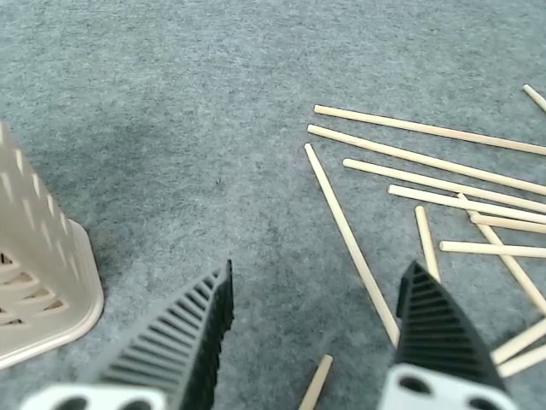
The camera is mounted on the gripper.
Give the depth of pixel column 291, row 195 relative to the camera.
22.7 cm
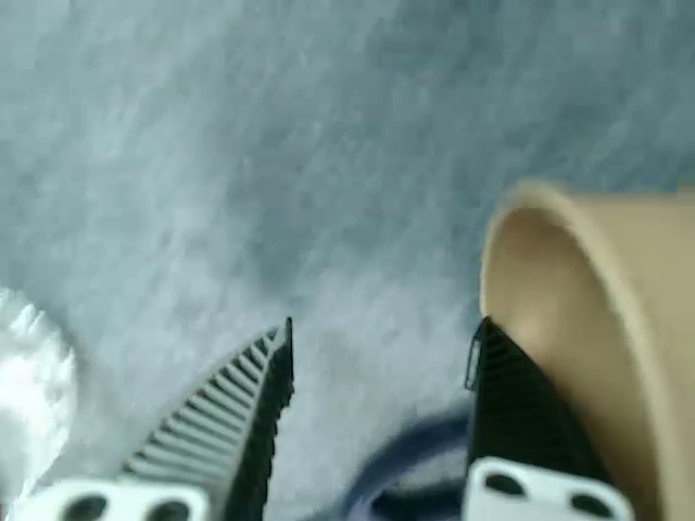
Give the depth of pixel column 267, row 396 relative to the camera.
10.4 cm
